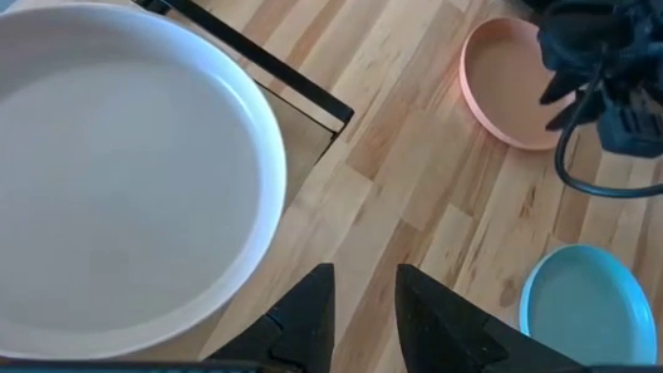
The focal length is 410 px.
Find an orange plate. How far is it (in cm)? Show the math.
Position in the image: (504, 75)
Opposite edges: (481, 23), (543, 148)
Span in the image = √((543 - 481)² + (148 - 23)²) = 140 px
True span ≈ 18.2 cm
Distance from the camera = focal length × true span / span in the image = 410 × 18.2 / 140 = 53.3 cm
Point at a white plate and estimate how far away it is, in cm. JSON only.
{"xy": [108, 156], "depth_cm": 22.7}
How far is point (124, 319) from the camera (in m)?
0.21
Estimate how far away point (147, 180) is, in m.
0.23
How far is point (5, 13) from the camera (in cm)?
20.8
